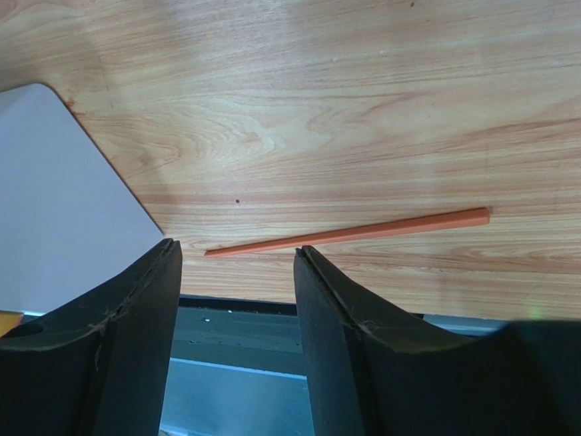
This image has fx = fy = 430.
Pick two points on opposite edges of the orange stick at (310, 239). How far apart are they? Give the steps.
True span ~ 18.9 cm
Opposite edges: (204, 254), (489, 215)
Span in the image = sqrt((489 - 204)**2 + (254 - 215)**2) = 288 px
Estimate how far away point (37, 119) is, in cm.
23.0
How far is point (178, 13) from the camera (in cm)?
18.6
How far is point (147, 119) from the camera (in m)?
0.24
